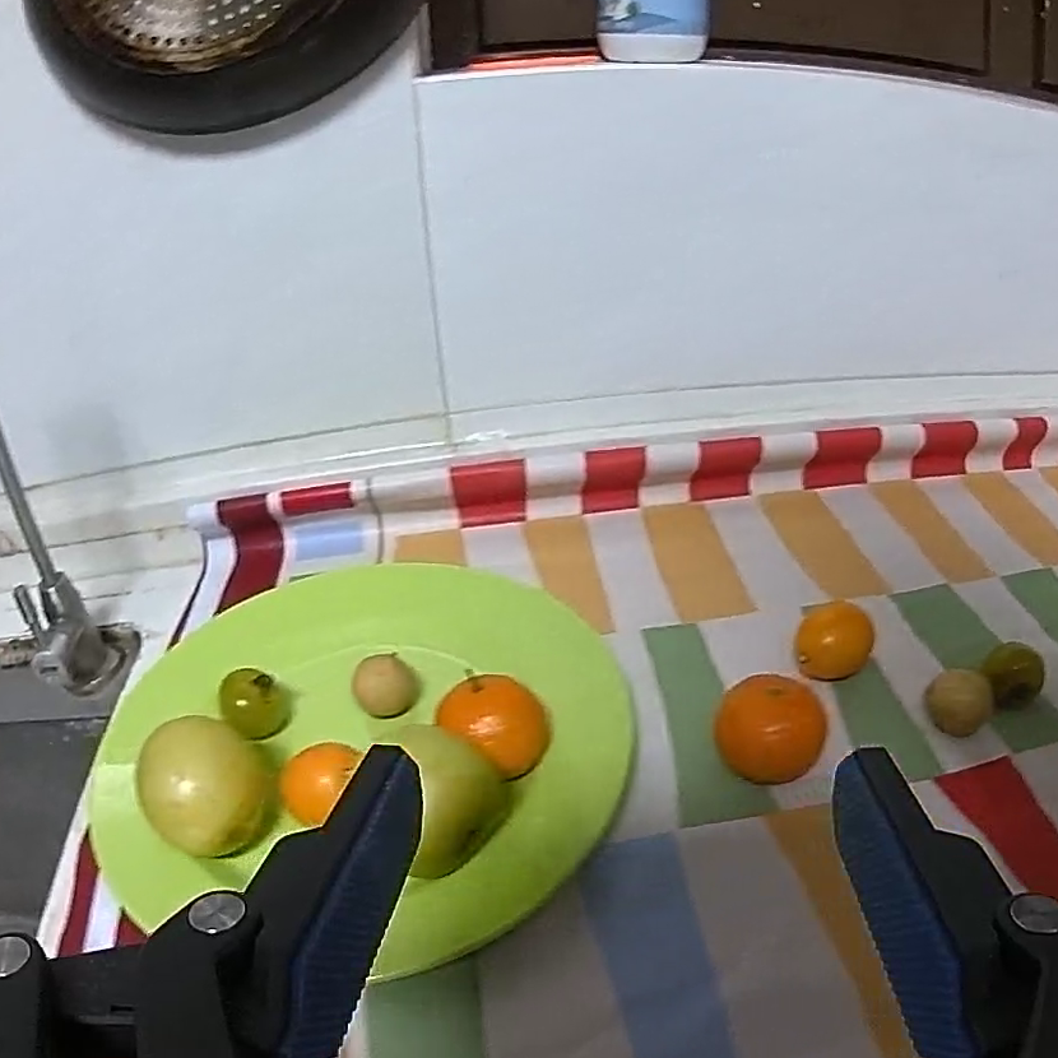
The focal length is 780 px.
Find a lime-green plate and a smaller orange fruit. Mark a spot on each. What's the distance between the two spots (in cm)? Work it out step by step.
Lime-green plate: pixel (455, 621), depth ≈ 34.7 cm
Smaller orange fruit: pixel (838, 639), depth ≈ 31.7 cm
Gap across the image ≈ 16.5 cm
Depth gap = 34.7 - 31.7 = 3.0 cm
Straight-line distance = sqrt(gap across the image^2 + depth gap^2) = sqrt(16.5^2 + 3.0^2) = 16.8 cm
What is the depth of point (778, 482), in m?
0.464
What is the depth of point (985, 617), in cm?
36.1
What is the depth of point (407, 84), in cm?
32.4
